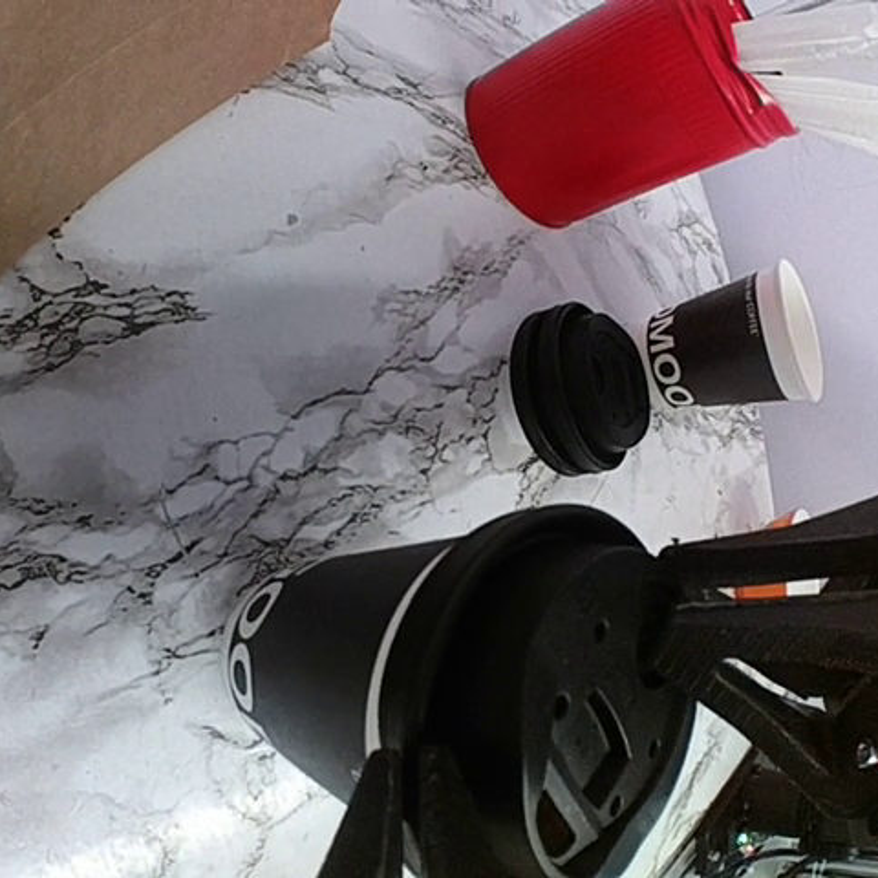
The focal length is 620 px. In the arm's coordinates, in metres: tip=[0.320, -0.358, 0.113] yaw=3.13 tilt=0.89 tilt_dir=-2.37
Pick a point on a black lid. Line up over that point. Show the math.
Black lid: pixel (578, 374)
Spot straight below the gripper: (322, 736)
Offset right in the image: about 0.173 m
Offset up in the image: about 0.114 m
Image right, in the arm's axes = (cos(yaw), sin(yaw)) = (cos(3.13), sin(3.13)) = (-1.000, 0.012)
Image up, in the arm's axes = (-sin(yaw), cos(yaw)) = (-0.012, -1.000)
Move = offset right * image right + offset up * image up = 0.173 * (-1.000, 0.012) + 0.114 * (-0.012, -1.000) = (-0.174, -0.112) m
New position = tip + move = (0.320, -0.358) + (-0.174, -0.112) = (0.146, -0.470) m
Length of the move = sqrt((-0.174)^2 + (-0.112)^2) = 0.207 m
Lined up before the move (within 0.02 m)? 0.207 >= 0.02, so no
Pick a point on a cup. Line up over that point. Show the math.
Cup: pixel (736, 346)
Spot straight below the gripper: (322, 736)
Offset right in the image: about 0.280 m
Offset up in the image: about 0.141 m
Image right, in the arm's axes = (cos(yaw), sin(yaw)) = (cos(3.13), sin(3.13)) = (-1.000, 0.012)
Image up, in the arm's axes = (-sin(yaw), cos(yaw)) = (-0.012, -1.000)
Move = offset right * image right + offset up * image up = 0.280 * (-1.000, 0.012) + 0.141 * (-0.012, -1.000) = (-0.282, -0.138) m
New position = tip + move = (0.320, -0.358) + (-0.282, -0.138) = (0.038, -0.496) m
Length of the move = sqrt((-0.282)^2 + (-0.138)^2) = 0.314 m
Lined up before the move (within 0.02 m)? 0.314 >= 0.02, so no
